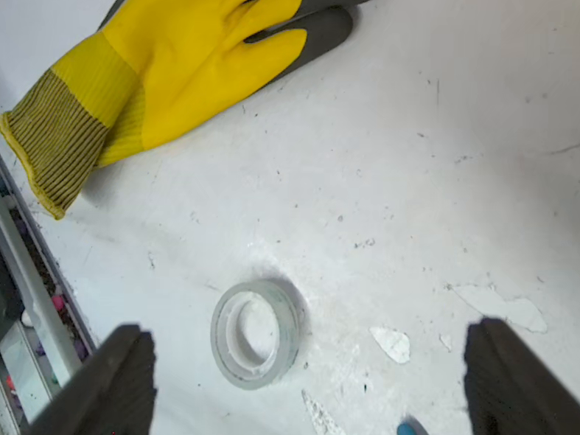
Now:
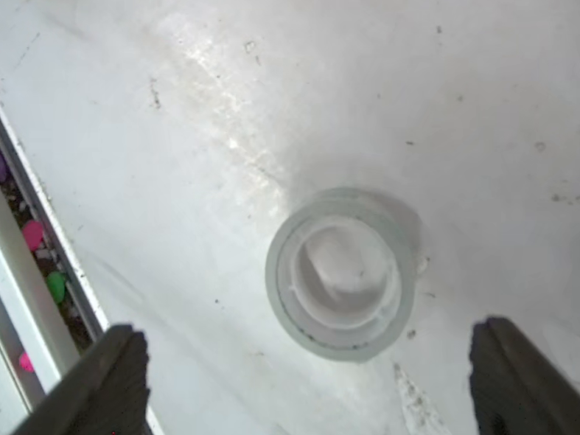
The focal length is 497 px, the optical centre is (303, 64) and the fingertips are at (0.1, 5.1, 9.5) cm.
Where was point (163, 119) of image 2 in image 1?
[157, 274]
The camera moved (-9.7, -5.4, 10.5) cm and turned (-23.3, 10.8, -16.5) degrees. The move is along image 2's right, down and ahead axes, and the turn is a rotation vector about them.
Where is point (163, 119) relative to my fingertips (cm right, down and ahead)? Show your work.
Match in image 1: (157, 274)
Lens distortion: small
Corrected for the turn = (157, 274) rotated by (23.3, -10.8, 16.5) degrees = (35, 7)
Parallax in x = 35 - 163 = -128 px
Pixels from centre = 35 - 303 = -268 px
Depth = (focal length * move right - pixels from centre * move ahead) / parallax = (497 * (-9.7) - (-268) * 10.5) / (-128) = (-4820.9 - (-2814)) / (-128) = -2006.9 / (-128) = 15.7 cm
Right of the camera = (x - centre x) * depth / focal length = (163 - 303) * 15.7 / 497 = -4.4 cm
Down from the camera = (y - centre y) * depth / focal length = (119 - 64) * 15.7 / 497 = 1.7 cm
Offset = (right, down, depth) - fingertips = (-4.4, 1.7, 15.7) - (0.1, 5.1, 9.5) = (-4.5, -3.4, 6.2) cm
If I closed now, would that point be between the fingertips? no
